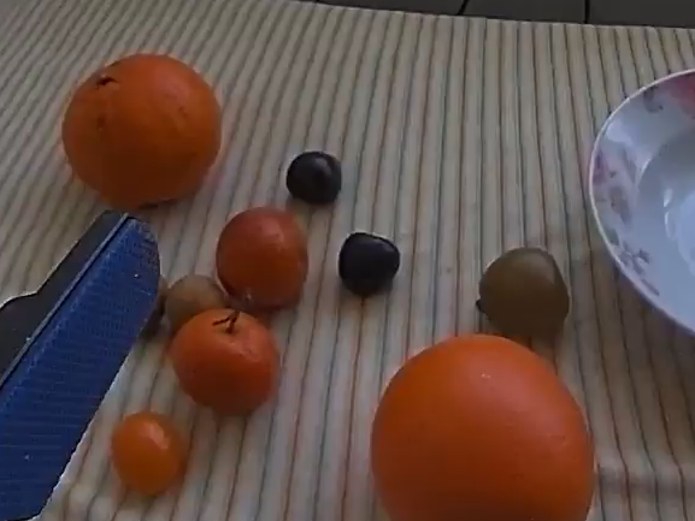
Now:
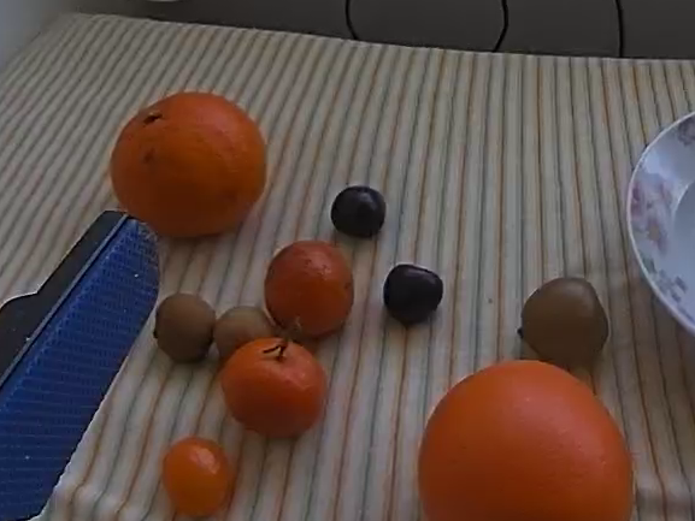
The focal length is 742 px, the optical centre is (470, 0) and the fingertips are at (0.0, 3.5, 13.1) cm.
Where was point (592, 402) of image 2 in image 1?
[552, 379]
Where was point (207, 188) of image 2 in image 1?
[161, 153]
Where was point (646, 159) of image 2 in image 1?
[609, 127]
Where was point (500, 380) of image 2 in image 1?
[458, 356]
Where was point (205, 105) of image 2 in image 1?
[160, 68]
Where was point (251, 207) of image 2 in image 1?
[205, 173]
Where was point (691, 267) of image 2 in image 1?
[656, 239]
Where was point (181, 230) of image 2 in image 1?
[134, 197]
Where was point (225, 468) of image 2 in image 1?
[176, 444]
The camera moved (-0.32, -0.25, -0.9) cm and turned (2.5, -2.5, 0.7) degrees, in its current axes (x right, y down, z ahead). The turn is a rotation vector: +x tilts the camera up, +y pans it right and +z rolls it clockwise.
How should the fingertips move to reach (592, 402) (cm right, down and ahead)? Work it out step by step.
In image 1: (552, 379)
Lens distortion: too large to triangulate
Estimated depth ≈ 19.2 cm
Right of the camera ≈ 3.5 cm
Down from the camera ≈ 11.8 cm
From the fingertips = (right, down, depth) − fingertips = (3.5, 11.8, 19.2) − (0.0, 3.5, 13.1) = (3.5, 8.3, 6.1) cm
If I closed now, would that point be between the fingertips? no
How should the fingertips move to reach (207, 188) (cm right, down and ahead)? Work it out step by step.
In image 1: (161, 153)
Lens distortion: too large to triangulate
Estimated depth ≈ 28.8 cm
Right of the camera ≈ -10.9 cm
Down from the camera ≈ 7.8 cm
From the fingertips = (right, down, depth) − fingertips = (-10.9, 7.8, 28.8) − (0.0, 3.5, 13.1) = (-10.9, 4.3, 15.7) cm
If I closed now, would that point be between the fingertips? no
